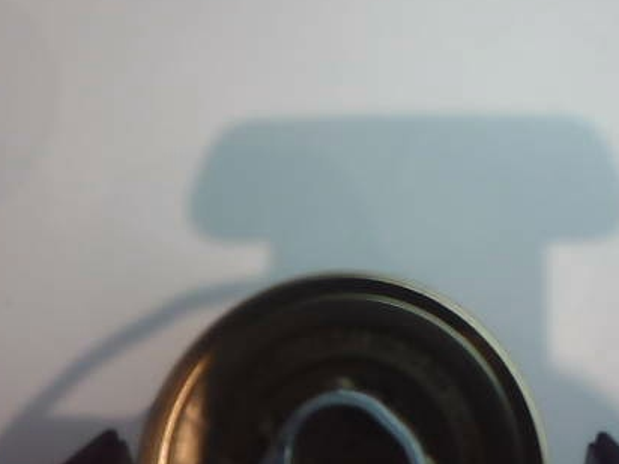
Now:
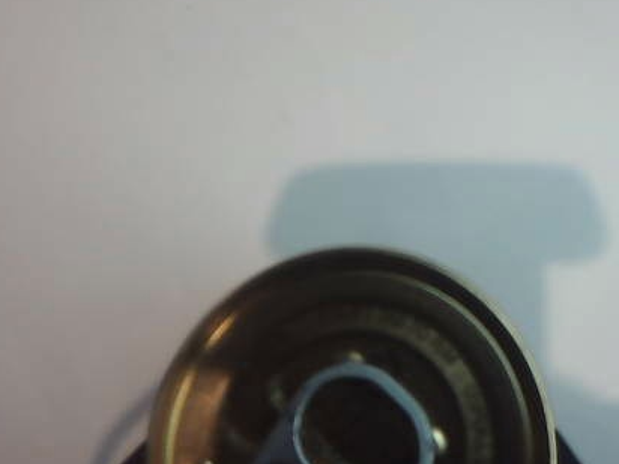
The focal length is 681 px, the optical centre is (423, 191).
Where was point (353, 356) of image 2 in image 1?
moved
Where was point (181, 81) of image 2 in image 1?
out of view
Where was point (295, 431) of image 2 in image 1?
moved
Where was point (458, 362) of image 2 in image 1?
moved
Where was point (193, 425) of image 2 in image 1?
moved
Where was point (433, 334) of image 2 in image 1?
moved
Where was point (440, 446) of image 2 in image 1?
moved
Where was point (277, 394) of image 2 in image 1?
moved
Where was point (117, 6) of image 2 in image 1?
out of view
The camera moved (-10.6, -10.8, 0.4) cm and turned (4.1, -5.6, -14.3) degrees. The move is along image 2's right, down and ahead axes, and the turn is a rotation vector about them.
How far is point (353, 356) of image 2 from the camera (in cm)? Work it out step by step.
Same point in image 1: it moved, so can't triangulate
Estimated depth ~ 9.2 cm
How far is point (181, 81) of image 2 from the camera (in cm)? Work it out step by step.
Same point in image 1: out of view, so can't triangulate
Estimated depth ~ 19.1 cm
